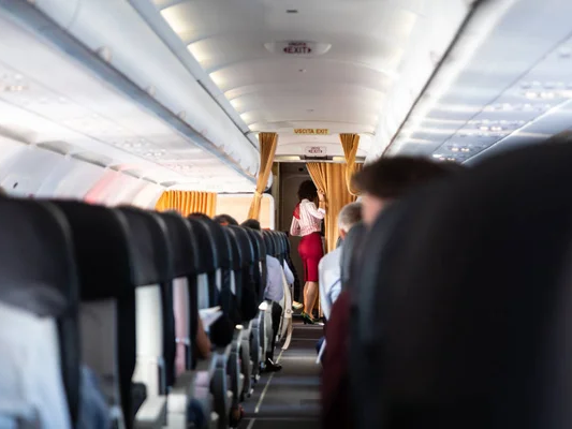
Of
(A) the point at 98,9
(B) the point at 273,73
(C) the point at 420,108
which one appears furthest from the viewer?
(B) the point at 273,73

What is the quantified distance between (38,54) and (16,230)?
3.51 m

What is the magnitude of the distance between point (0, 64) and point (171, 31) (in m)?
2.20

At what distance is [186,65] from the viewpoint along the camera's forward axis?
27.4 ft

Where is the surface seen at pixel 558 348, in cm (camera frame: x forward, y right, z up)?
(118, 43, -21)

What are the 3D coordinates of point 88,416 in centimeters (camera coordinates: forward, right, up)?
(246, -64, -66)

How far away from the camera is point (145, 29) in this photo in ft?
20.7

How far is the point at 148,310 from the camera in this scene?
121 inches

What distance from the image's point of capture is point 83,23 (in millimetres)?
4562

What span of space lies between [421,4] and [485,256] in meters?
6.34

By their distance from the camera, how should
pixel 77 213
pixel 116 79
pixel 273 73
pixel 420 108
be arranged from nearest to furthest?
pixel 77 213 < pixel 116 79 < pixel 420 108 < pixel 273 73

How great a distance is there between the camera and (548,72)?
583 cm

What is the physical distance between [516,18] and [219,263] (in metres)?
2.18

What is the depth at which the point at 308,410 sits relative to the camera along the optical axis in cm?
683

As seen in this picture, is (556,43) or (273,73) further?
(273,73)

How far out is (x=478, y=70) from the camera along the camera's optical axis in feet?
18.6

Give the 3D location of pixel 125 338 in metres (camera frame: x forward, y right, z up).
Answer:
(2.56, -0.55, -0.42)

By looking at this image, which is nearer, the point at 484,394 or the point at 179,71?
the point at 484,394

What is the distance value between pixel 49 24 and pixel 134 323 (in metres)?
2.27

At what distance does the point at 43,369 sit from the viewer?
6.54 ft

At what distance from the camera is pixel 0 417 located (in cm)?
201

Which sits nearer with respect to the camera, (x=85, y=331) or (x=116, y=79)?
(x=85, y=331)

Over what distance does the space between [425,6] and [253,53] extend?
118 inches
